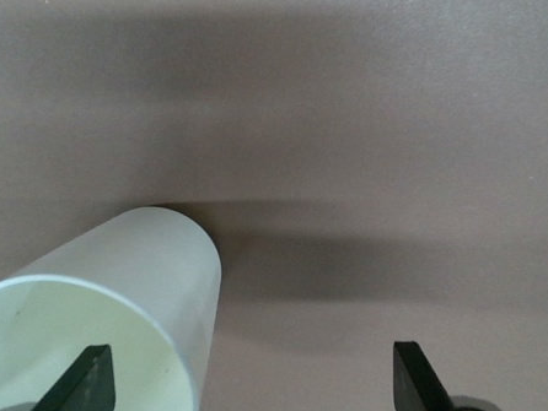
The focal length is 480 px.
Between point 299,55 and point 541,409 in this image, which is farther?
point 541,409

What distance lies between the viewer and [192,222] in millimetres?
202

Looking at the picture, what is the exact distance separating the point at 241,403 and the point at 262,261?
3.08 inches

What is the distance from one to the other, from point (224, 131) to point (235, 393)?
12.9 centimetres

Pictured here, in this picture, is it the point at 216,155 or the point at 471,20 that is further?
the point at 216,155

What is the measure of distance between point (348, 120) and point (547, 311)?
120mm

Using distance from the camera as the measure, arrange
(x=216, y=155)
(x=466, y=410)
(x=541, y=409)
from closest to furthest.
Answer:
(x=466, y=410) < (x=216, y=155) < (x=541, y=409)

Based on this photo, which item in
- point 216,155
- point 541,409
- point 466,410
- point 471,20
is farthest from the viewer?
point 541,409

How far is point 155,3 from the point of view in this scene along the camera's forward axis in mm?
176

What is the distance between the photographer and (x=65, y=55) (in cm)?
18.7

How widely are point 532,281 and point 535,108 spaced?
0.074 m

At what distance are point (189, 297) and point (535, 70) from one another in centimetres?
14.8

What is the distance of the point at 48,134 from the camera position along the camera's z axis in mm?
199

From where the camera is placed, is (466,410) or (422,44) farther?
(422,44)

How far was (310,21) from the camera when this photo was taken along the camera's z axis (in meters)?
0.173

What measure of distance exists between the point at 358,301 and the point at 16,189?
0.158 m

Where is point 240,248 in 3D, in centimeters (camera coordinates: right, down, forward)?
(-1.5, 1.8, 20.9)

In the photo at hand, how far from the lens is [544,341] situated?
8.23 inches

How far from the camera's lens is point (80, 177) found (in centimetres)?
20.5

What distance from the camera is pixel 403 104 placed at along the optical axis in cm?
18.0

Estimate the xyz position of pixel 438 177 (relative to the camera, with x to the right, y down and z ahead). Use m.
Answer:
(0.066, -0.011, 0.189)

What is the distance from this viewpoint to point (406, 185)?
0.191 meters

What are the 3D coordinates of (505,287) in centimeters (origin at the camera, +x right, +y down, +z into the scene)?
(9.9, 3.5, 20.2)
